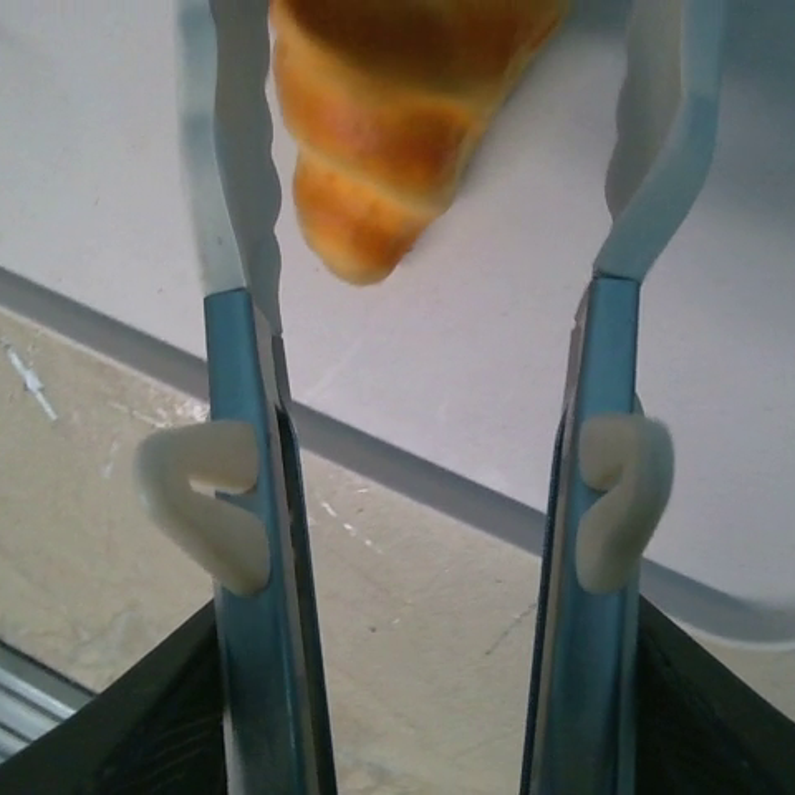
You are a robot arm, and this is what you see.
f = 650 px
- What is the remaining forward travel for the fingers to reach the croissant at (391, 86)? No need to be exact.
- Approximately 7 centimetres.
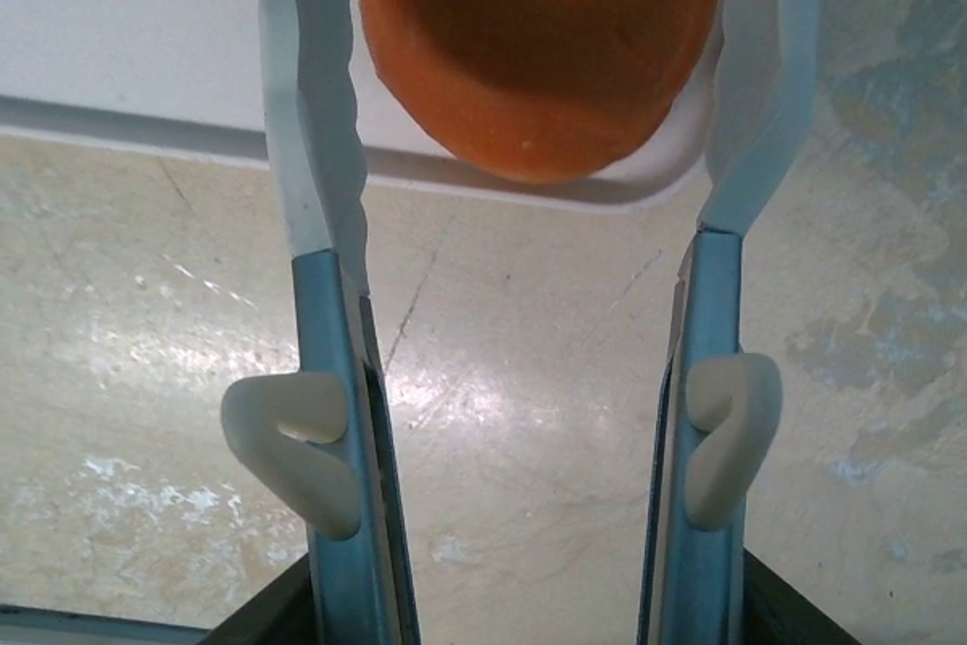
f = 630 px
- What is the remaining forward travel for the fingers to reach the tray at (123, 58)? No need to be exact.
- Approximately 13 centimetres.
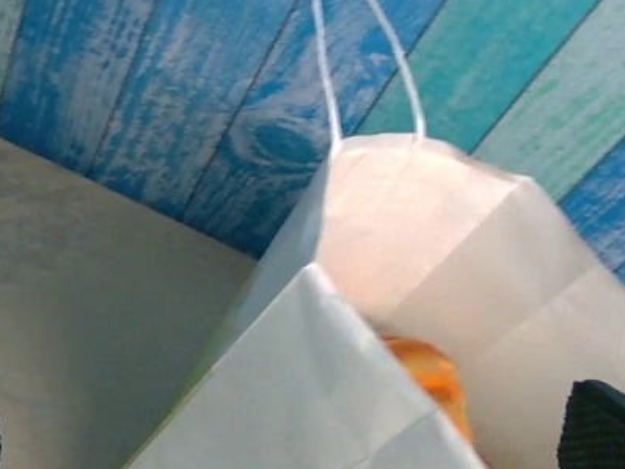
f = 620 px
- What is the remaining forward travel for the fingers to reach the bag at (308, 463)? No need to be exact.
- Approximately 7 centimetres.
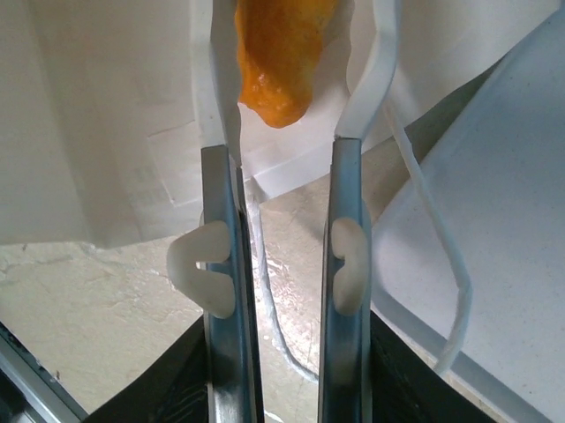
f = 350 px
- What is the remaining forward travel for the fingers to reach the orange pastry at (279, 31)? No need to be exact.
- Approximately 8 centimetres.
